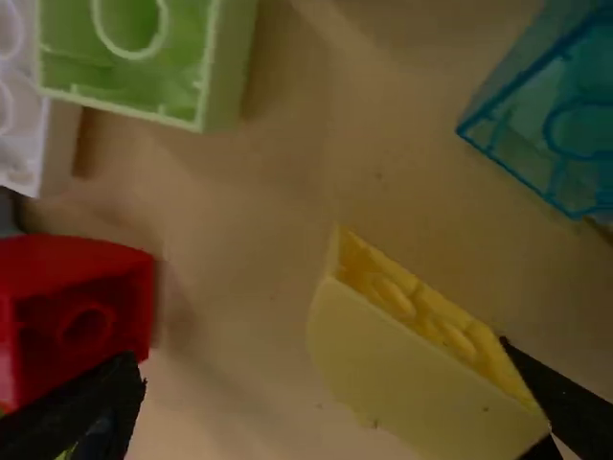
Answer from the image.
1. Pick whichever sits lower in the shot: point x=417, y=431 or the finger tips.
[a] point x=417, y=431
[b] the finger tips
a
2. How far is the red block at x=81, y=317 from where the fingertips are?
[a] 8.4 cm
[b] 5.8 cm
b
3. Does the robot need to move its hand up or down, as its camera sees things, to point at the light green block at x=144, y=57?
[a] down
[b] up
b
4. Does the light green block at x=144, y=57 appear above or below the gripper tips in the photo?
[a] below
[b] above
b
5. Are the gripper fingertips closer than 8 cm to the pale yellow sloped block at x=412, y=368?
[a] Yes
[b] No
a
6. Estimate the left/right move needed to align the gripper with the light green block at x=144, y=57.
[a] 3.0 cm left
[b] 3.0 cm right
a
